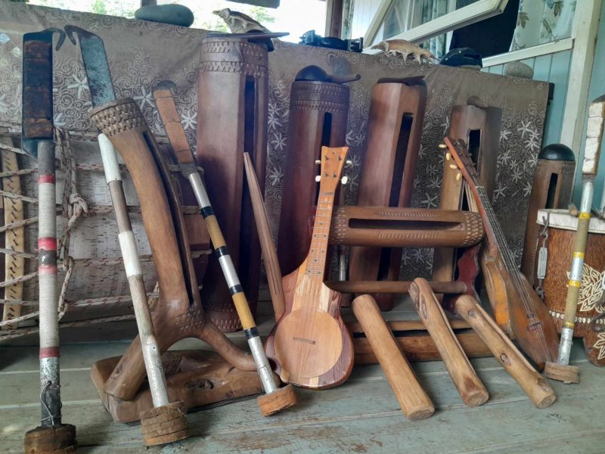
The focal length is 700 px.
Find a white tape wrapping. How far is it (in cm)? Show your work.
Location: (109, 159)
Edges: (102, 134), (114, 181)
Size in the image = sqrt((114 - 102)^2 + (181 - 134)^2) = 49 px
Actual size ≈ 12.5 cm
Distance = focal length * actual size / size in the image = 700 * 12.5 / 49 = 178.6 cm
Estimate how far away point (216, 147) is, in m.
2.220
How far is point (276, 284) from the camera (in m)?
2.074
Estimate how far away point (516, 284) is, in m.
2.238
